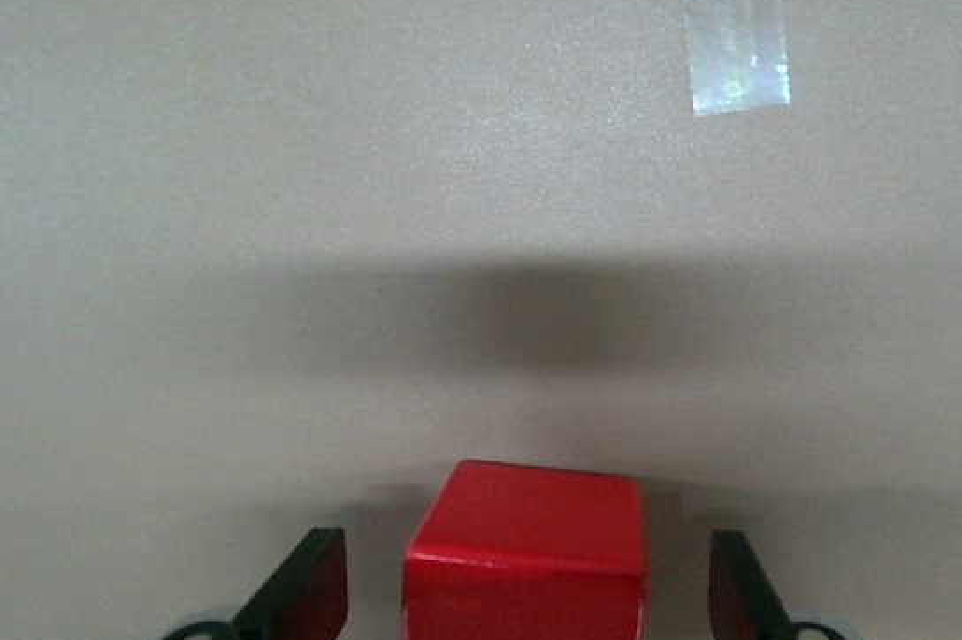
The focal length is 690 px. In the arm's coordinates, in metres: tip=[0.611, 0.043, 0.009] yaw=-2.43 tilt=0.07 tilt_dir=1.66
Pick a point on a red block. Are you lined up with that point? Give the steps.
Red block: pixel (526, 586)
Going straight down, the gripper lands at: (528, 551)
Error right in the image ≈ 0.003 m
Error up in the image ≈ 0.008 m, ignoring height (the point only appears below the landing spot because of the viewpoint)
Image right, in the arm's axes = (cos(yaw), sin(yaw)) = (cos(-2.43), sin(-2.43)) = (-0.757, -0.653)
Image up, in the arm's axes = (-sin(yaw), cos(yaw)) = (0.653, -0.757)
Move = error right * image right + error up * image up = 0.003 * (-0.757, -0.653) + 0.008 * (0.653, -0.757) = (0.003, -0.008) m
Target = tip + move = (0.611, 0.043) + (0.003, -0.008) = (0.614, 0.035) m
Length of the move = sqrt(0.003^2 + (-0.008)^2) = 0.009 m
Lined up (within 0.02 m)? 0.009 < 0.02, so yes
